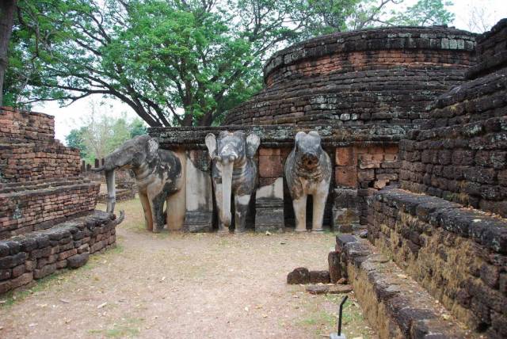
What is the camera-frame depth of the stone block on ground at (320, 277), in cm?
478.1
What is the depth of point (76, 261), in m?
5.320
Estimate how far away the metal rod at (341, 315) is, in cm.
283.6
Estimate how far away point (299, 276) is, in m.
4.707
